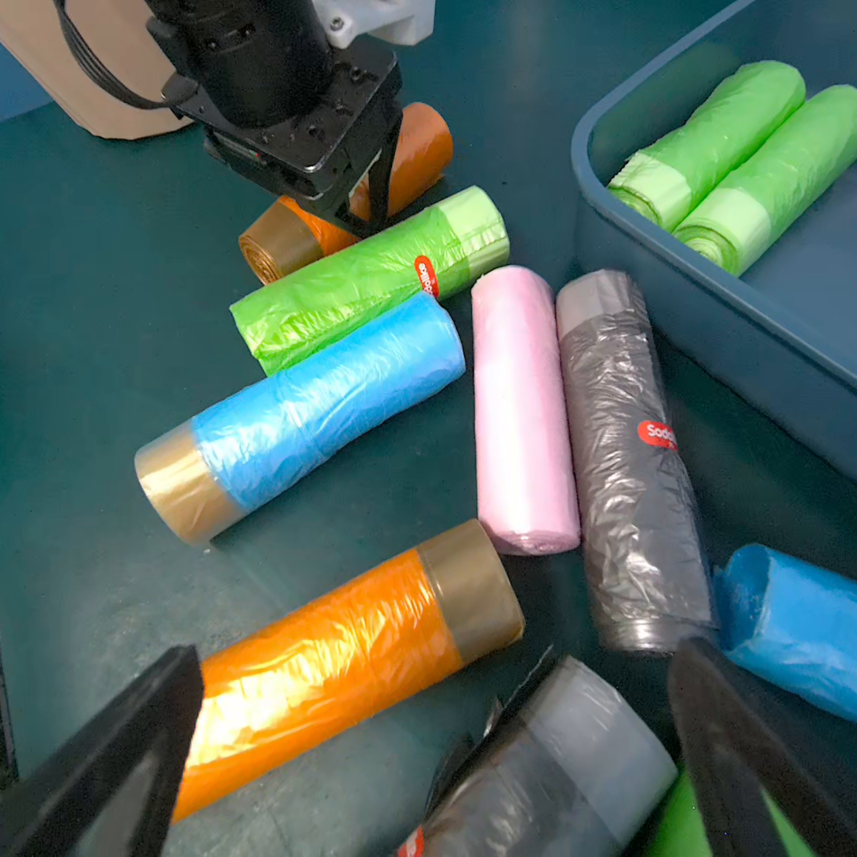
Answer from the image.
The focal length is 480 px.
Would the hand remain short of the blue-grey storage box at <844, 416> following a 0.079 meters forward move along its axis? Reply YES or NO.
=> YES
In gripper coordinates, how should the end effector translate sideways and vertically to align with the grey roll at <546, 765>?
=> 0.036 meters right / 0.072 meters down
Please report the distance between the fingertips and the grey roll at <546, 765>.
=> 0.085 meters
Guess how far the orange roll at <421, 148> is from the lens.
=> 0.295 meters
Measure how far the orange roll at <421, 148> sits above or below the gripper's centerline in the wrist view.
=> 0.090 meters up
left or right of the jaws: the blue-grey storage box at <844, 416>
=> right
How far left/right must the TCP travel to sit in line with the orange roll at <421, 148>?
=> 0.003 meters left
